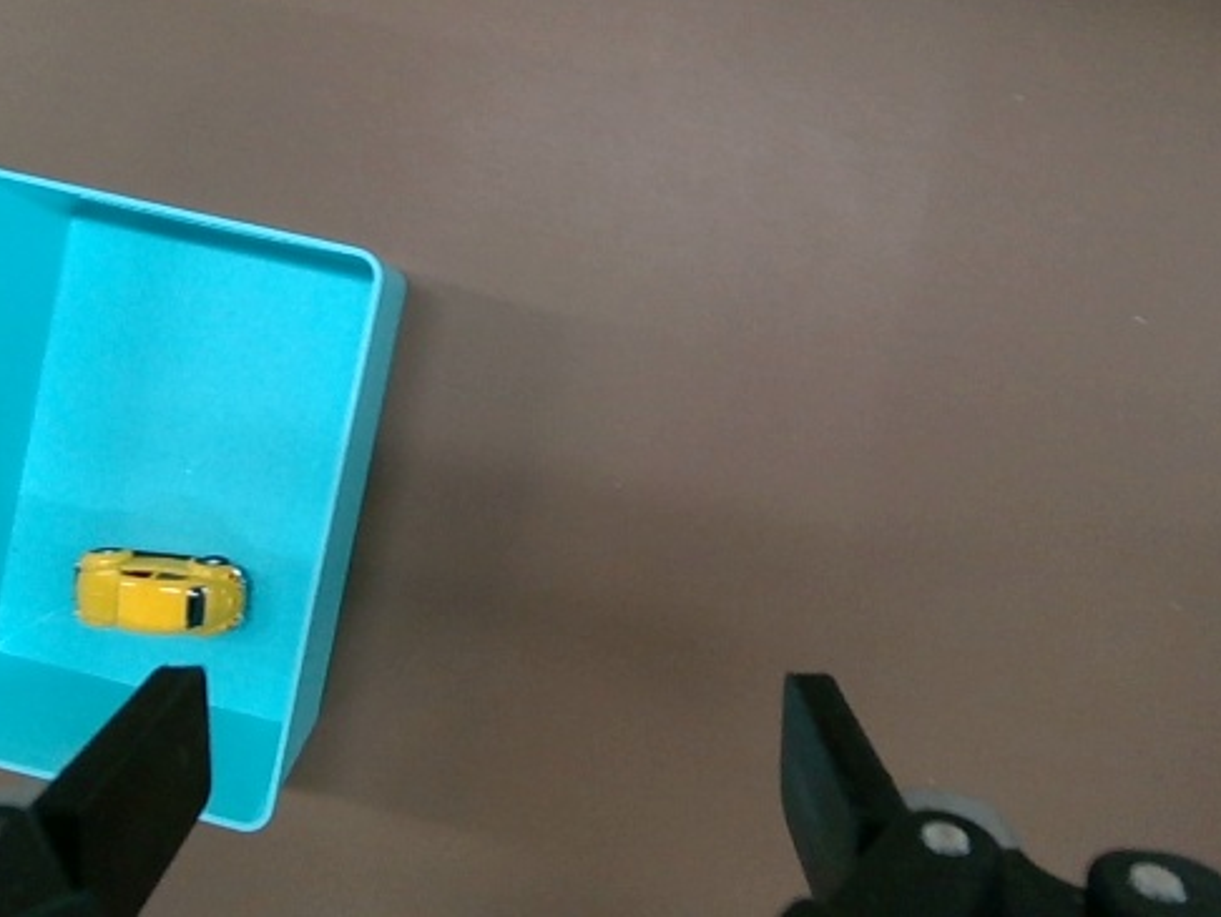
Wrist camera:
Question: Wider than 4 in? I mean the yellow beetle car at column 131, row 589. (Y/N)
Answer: N

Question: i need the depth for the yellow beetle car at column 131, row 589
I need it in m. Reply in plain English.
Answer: In this image, the depth of the yellow beetle car at column 131, row 589 is roughly 0.576 m.

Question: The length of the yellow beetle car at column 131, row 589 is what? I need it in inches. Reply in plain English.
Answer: At full length, the yellow beetle car at column 131, row 589 measures close to 3.9 in.

